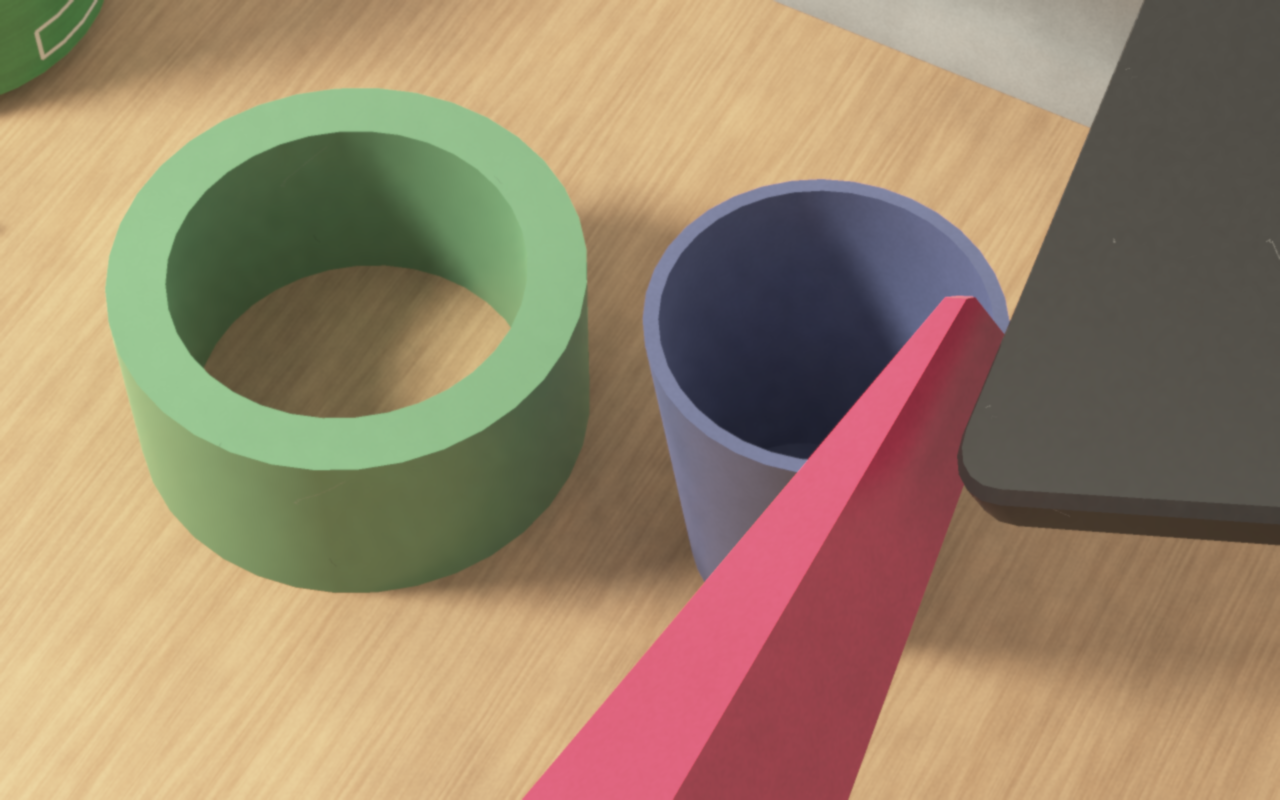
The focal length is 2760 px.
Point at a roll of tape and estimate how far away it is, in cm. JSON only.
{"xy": [320, 216], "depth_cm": 62.3}
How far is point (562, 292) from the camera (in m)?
0.576
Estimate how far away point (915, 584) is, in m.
0.367
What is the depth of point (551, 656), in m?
0.581
